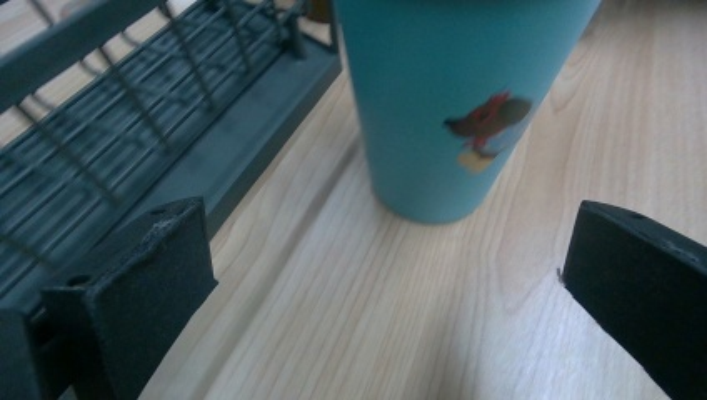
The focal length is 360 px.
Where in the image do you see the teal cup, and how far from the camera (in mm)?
[454, 92], 100 mm

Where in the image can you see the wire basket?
(142,142)

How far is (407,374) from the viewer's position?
0.136 m

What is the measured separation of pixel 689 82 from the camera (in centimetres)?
21.5

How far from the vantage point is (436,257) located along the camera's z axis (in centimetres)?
16.2

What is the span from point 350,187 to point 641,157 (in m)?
0.152

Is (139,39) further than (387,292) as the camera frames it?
Yes

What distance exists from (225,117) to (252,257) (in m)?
0.077

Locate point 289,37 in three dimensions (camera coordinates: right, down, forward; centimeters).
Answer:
(-3.7, -9.5, 21.2)

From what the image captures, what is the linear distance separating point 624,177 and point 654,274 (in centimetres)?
14.0

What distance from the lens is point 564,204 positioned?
0.569 ft

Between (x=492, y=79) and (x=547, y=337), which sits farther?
(x=547, y=337)

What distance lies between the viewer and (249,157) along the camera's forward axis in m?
0.183

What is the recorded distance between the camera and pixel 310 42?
22.8 cm

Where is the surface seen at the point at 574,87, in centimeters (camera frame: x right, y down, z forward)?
(13.6, -6.8, 21.9)

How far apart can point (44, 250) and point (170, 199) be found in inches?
1.98

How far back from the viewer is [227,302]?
15.6 cm

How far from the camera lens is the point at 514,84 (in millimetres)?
99

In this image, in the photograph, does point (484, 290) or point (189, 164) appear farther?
point (189, 164)
